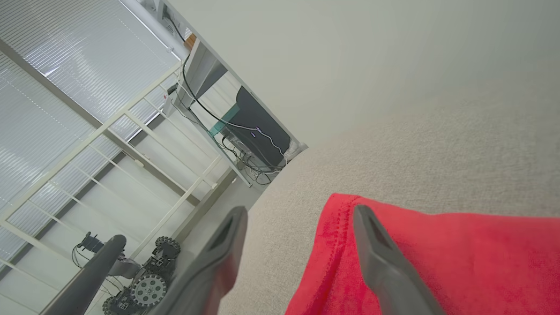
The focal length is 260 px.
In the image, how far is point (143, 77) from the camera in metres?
2.281

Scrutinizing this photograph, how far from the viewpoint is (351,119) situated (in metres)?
0.795

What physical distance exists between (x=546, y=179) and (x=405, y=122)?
20.4cm

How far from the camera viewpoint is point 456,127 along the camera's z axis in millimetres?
245

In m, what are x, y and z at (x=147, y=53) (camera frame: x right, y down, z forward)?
(-1.035, -0.810, 2.236)

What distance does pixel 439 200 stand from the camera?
190 millimetres

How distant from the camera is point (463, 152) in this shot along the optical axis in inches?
8.24

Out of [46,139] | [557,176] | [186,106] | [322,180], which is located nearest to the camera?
[557,176]

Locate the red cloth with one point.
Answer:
[490,266]

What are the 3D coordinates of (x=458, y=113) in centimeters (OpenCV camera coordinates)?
(18.0, -4.5, 26.0)

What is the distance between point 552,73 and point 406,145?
132 millimetres

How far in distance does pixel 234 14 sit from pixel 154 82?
1791mm

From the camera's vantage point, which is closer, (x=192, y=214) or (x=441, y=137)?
(x=441, y=137)

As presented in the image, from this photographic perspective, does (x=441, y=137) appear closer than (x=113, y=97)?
Yes

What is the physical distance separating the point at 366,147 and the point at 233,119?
4.063ft

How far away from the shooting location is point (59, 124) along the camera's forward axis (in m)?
2.043

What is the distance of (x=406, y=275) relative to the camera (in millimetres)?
65

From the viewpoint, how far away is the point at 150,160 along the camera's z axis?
93.03 inches
